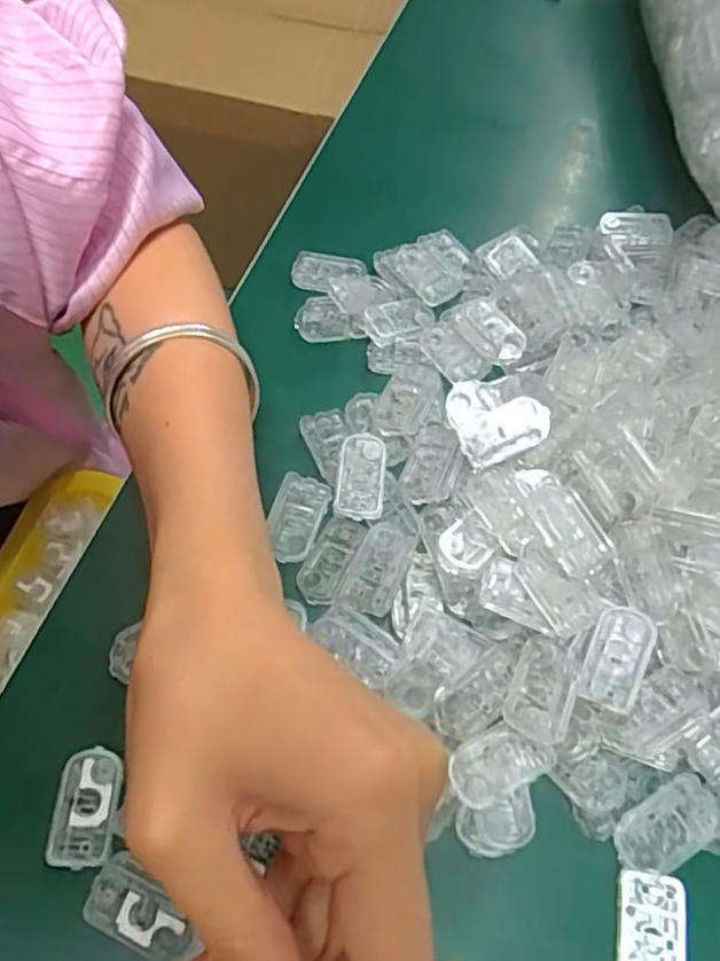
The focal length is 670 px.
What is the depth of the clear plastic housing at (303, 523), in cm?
28.3
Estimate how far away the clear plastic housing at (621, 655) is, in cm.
23.9
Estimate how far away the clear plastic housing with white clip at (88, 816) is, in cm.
23.2
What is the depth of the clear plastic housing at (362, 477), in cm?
28.4
